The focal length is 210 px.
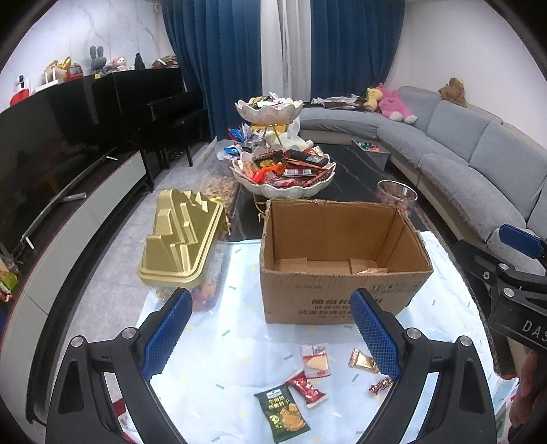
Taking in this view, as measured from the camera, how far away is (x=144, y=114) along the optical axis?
1.184 meters

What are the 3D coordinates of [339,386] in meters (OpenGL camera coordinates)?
(0.104, -0.235, -0.245)

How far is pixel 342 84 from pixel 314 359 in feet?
9.225

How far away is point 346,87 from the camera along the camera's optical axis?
2058 millimetres

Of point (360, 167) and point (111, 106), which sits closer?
point (360, 167)

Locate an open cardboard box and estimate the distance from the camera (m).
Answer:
(342, 293), 0.251 m

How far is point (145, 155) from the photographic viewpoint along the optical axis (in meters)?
1.407

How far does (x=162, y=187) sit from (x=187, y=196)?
1.528m

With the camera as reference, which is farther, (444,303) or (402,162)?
(402,162)

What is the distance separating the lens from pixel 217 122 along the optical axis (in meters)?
2.316

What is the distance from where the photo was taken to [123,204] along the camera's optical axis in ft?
3.961

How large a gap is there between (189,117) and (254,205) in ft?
5.696

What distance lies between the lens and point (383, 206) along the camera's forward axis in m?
0.325

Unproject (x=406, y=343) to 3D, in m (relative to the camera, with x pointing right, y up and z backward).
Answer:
(0.054, -0.044, -0.062)

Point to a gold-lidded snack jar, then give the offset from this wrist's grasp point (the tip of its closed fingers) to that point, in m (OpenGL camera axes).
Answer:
(181, 246), offset (-0.138, 0.013, -0.171)

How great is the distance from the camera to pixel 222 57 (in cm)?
175.9

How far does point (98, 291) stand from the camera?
0.832 meters

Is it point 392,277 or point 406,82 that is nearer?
point 392,277

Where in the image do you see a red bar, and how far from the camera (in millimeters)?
(306, 388), 236 millimeters

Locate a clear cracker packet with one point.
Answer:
(316, 360)

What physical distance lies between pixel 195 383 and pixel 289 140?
0.818m

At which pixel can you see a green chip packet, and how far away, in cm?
(281, 413), 21.3 cm

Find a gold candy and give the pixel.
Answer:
(363, 359)
